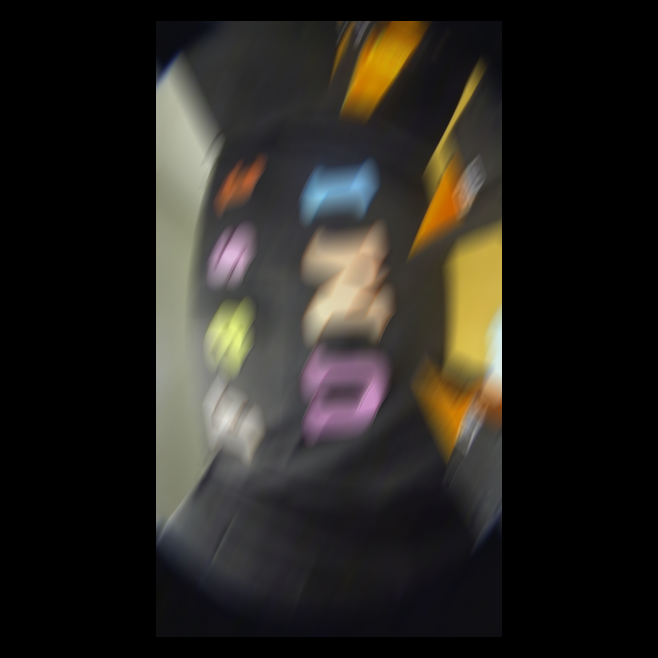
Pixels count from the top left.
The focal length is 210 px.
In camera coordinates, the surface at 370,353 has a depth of sixty-six centimetres.
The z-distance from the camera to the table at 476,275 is forty-seven centimetres.
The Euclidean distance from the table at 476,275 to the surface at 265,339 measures eighty-two centimetres.
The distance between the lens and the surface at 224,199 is sixty-nine centimetres.
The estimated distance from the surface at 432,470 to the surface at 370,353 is sixty-eight centimetres.
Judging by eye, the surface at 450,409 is nine centimetres from the camera.
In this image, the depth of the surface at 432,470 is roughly sixty-seven centimetres.
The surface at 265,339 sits seventy centimetres from the camera.
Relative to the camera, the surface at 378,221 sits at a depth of sixty-four centimetres.
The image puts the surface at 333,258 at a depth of sixty-five centimetres.
